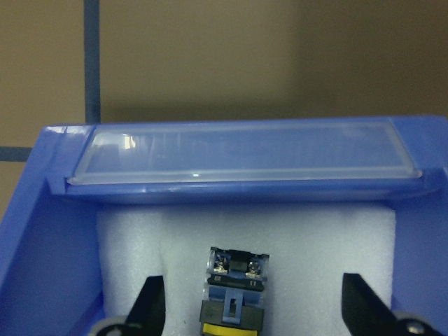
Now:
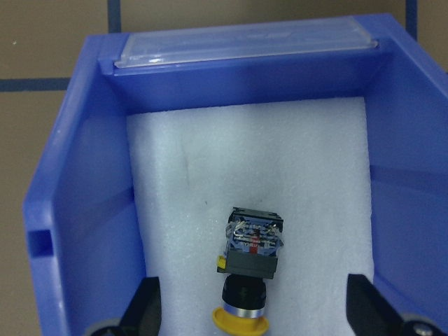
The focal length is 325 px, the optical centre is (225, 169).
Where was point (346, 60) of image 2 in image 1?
[375, 190]
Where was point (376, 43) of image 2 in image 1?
[420, 173]
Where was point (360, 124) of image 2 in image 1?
[386, 246]
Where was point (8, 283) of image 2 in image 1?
out of view
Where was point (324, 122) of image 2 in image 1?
[340, 239]
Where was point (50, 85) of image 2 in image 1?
[16, 155]
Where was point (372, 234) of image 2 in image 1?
out of view
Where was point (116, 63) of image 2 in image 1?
[70, 180]
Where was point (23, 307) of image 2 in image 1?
out of view
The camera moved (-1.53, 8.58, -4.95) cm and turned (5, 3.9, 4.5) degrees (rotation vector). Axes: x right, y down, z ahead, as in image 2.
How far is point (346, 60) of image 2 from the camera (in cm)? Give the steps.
Same point in image 1: (375, 190)
Lens distortion: small
Without the rotation = (375, 190) rotated by (-5, -3.9, -4.5) degrees = (352, 207)
Parallax in y = 207 - 60 = 147 px
Pixels from centre = 207 - 169 = 38 px
Depth = (focal length * move down - pixels from centre * move ahead) / parallax = (325 * 8.58 - 38 * (-4.95)) / 147 = (2788.5 - (-188.1)) / 147 = 2976.6 / 147 = 20.2 cm
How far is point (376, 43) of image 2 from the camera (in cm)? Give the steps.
Same point in image 1: (420, 173)
Lens distortion: small
Without the rotation = (420, 173) rotated by (-5, -3.9, -4.5) degrees = (392, 187)
Parallax in y = 187 - 43 = 144 px
Pixels from centre = 187 - 169 = 18 px
Depth = (focal length * move down - pixels from centre * move ahead) / parallax = (325 * 8.58 - 18 * (-4.95)) / 144 = (2788.5 - (-89.1)) / 144 = 2877.6 / 144 = 20.0 cm
